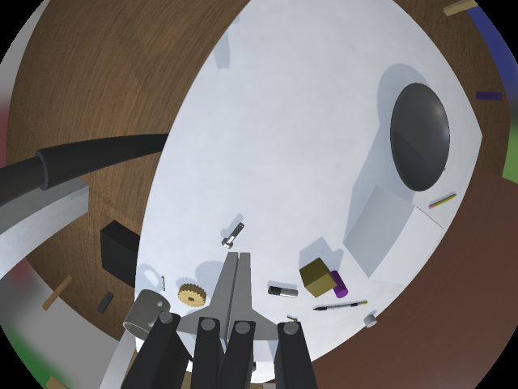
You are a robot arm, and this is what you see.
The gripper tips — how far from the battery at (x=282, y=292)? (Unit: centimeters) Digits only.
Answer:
21.3
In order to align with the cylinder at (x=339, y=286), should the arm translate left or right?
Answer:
right
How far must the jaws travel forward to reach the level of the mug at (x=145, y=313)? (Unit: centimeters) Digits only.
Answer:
8.0
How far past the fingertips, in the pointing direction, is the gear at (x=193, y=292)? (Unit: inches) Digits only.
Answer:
4.7
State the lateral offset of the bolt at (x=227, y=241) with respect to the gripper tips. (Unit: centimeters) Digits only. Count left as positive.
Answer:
+3.0
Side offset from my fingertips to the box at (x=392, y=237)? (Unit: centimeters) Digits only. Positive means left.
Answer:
-16.4
